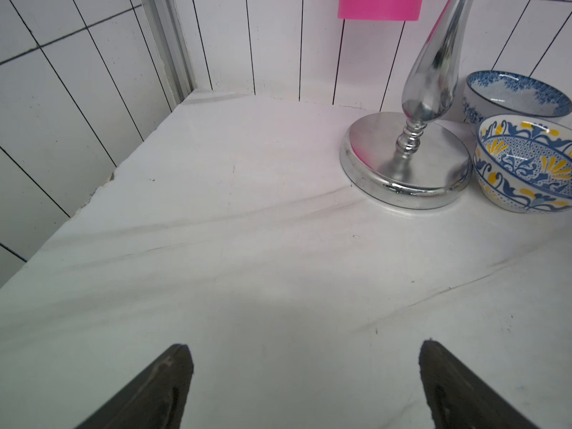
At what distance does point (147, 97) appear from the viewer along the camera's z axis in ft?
1.24

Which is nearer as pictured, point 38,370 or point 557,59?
point 38,370

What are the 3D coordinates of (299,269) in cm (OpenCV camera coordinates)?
(1.2, 4.2, 19.7)

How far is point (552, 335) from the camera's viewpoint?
168 millimetres

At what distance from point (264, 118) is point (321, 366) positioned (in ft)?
0.98

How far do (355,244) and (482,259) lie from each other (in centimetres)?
11.3

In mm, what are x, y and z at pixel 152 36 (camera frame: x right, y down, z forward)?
(-198, -248, 365)

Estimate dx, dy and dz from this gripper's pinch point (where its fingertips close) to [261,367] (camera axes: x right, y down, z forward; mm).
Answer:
(-19, 41, 59)

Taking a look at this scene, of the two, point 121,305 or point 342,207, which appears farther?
point 342,207

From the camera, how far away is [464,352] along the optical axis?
16.0cm

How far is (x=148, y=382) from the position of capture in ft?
0.24

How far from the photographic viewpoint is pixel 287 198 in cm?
24.6

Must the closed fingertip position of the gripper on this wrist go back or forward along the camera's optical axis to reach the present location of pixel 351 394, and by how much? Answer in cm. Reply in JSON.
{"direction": "forward", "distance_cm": 5.1}

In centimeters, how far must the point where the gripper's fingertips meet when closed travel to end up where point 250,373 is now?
7.6

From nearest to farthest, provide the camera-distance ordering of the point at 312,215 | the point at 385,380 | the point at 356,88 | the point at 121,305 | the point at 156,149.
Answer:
the point at 385,380
the point at 121,305
the point at 312,215
the point at 156,149
the point at 356,88

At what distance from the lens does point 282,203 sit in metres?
0.24

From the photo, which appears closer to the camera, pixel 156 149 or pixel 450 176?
pixel 450 176

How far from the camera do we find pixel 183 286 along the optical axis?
18.6cm

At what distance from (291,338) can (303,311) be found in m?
0.02

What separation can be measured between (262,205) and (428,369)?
0.18m

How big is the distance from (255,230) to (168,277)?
7.7 centimetres

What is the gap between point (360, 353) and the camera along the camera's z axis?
16.0cm

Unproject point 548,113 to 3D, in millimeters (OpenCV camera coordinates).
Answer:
(344, -124, 300)

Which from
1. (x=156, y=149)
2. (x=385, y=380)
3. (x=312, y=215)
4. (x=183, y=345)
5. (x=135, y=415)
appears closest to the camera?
(x=135, y=415)

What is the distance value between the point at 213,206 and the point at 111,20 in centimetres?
27.8

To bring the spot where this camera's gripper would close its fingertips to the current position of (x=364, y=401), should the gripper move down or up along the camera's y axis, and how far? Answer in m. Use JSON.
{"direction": "down", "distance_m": 0.055}

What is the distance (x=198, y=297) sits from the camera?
0.596 feet
